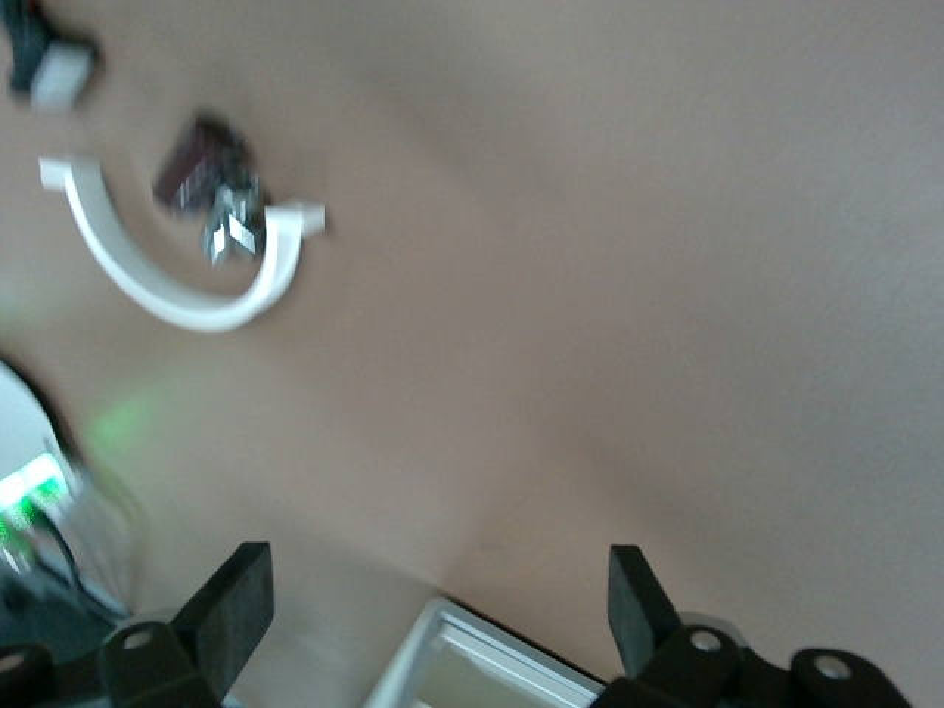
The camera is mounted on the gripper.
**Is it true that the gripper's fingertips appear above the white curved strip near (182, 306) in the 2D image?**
No

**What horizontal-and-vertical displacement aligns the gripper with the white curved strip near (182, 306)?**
Left: 193 mm, up: 79 mm

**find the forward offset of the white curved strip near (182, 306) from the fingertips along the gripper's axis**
Approximately 235 mm

